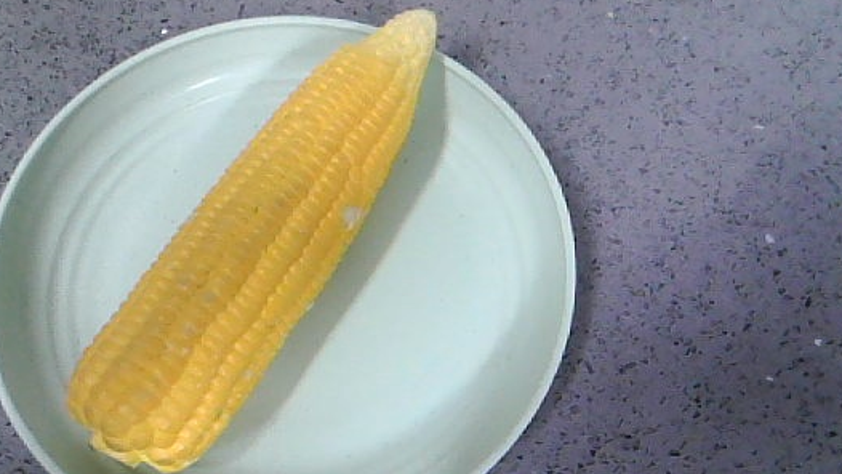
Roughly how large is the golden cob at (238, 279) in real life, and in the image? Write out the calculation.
Real size ≈ 17.9 cm
Edge pixels: (107, 452), (434, 25)
Apparent size = √((434 − 107)² + (452 − 25)²) = 538 px
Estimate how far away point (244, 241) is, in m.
0.238
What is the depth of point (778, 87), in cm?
32.0
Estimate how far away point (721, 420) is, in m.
0.274
